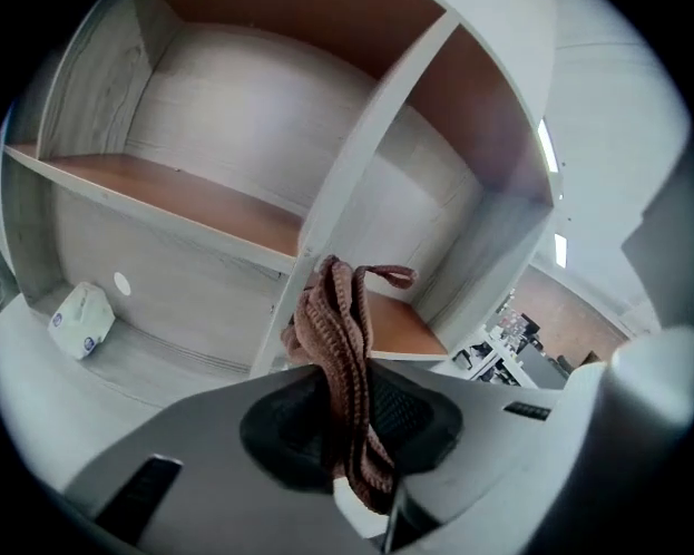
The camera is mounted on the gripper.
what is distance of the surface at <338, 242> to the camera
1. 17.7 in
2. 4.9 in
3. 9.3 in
3.
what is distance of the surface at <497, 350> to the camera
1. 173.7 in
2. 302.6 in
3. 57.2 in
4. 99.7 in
3.
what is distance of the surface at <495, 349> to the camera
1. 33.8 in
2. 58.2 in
2.
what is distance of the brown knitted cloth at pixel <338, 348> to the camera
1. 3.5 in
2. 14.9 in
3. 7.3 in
1.
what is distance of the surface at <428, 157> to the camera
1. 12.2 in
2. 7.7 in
2.
